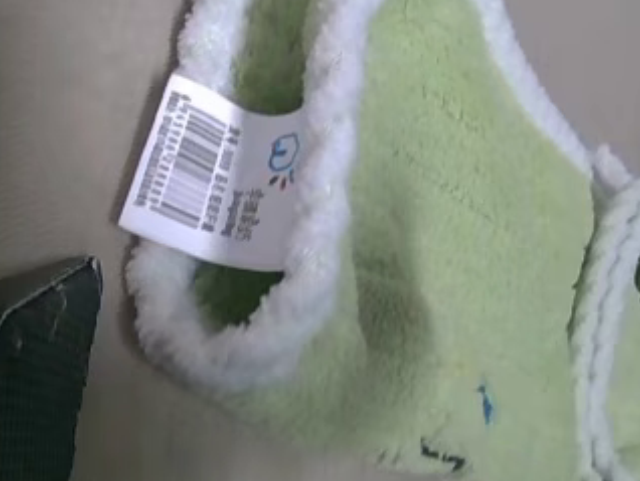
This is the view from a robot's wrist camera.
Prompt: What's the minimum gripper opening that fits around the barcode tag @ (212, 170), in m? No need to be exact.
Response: around 0.02 metres

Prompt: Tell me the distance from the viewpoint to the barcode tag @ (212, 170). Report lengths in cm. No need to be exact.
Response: around 11 centimetres

